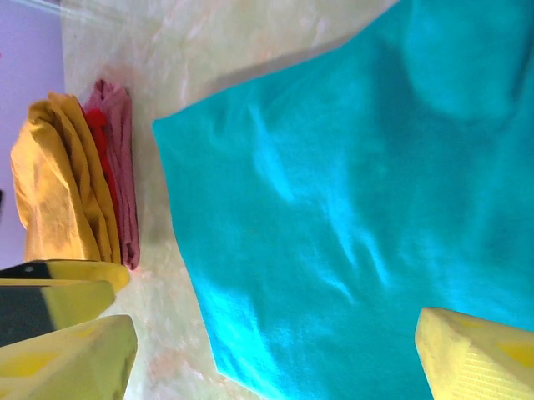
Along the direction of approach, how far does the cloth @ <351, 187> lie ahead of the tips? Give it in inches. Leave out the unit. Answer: 2.5
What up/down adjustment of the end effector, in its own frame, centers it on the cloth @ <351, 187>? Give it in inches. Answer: 0.7 up
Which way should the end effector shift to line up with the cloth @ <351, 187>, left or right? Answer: right
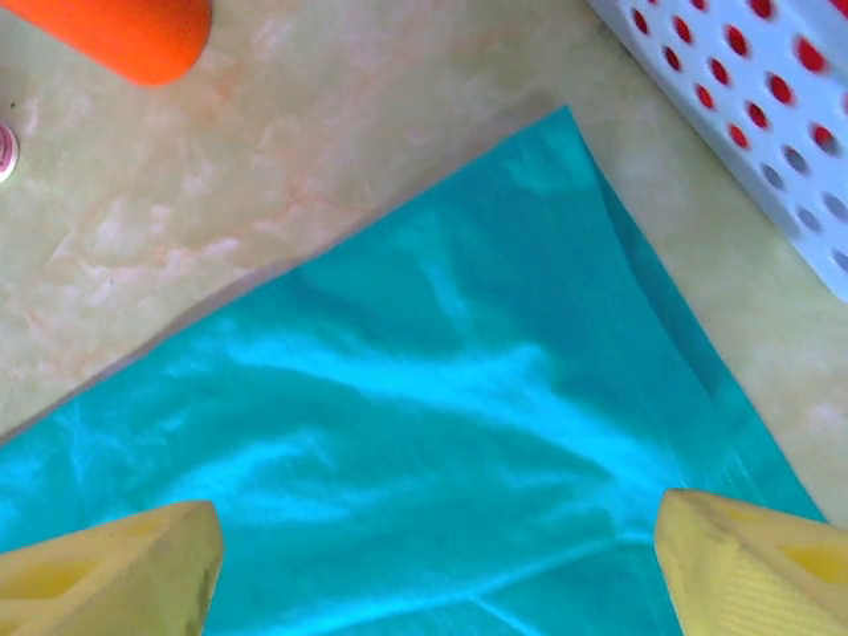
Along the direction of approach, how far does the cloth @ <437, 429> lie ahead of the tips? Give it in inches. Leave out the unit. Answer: 3.0
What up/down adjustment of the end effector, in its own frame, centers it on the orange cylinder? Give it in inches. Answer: 3.4 up
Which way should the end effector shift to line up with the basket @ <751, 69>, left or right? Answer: right
